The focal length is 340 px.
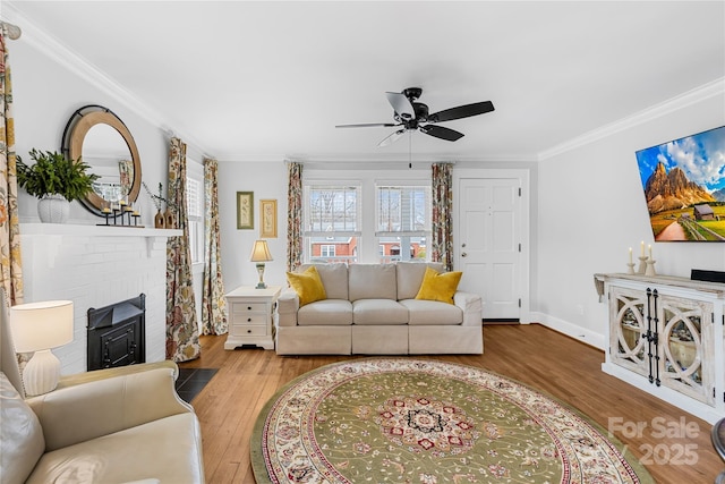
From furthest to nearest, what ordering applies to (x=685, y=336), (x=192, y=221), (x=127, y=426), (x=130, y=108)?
(x=192, y=221) > (x=130, y=108) > (x=685, y=336) > (x=127, y=426)

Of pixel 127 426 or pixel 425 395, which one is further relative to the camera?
pixel 425 395

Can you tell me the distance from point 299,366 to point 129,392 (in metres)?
1.98

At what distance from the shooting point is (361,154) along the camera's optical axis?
193 inches

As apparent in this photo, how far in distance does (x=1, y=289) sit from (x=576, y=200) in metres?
5.09

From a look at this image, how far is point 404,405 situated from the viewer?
2.58m

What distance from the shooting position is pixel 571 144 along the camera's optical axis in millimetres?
4309

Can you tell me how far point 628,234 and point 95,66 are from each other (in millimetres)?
4897

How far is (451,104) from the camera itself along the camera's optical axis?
3.13 m

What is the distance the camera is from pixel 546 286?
486 cm

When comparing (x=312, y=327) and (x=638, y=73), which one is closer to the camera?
(x=638, y=73)

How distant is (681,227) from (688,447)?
1.75m

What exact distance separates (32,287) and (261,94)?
2.03m

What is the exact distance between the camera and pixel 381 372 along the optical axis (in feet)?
10.6

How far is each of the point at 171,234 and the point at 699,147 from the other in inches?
179

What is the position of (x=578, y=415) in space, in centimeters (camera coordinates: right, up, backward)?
(153, -123, -243)

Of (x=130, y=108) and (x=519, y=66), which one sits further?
(x=130, y=108)

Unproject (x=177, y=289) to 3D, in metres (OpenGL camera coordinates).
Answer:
(-1.95, -0.50, -3.62)

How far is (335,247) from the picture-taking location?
5.06 metres

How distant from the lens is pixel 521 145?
14.8 ft

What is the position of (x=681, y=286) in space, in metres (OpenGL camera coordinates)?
(2.35, -0.32, -2.53)

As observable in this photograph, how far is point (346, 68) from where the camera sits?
2453mm

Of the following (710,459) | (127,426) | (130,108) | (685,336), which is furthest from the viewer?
(130,108)
